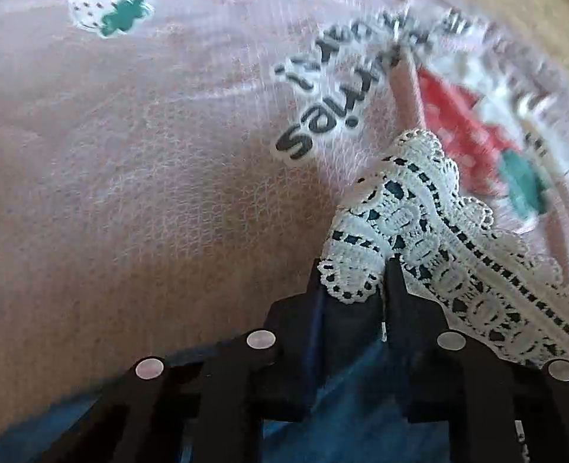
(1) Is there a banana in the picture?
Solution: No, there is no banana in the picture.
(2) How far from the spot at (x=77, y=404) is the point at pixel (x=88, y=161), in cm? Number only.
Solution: 10.5
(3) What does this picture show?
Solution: A dark gripper is holding white lace trim, with blue fabric below it and a pinkish printed cloth with dark lettering behind.
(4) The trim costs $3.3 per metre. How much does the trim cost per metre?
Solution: $3.3 per metre
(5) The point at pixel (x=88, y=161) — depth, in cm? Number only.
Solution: 15.2
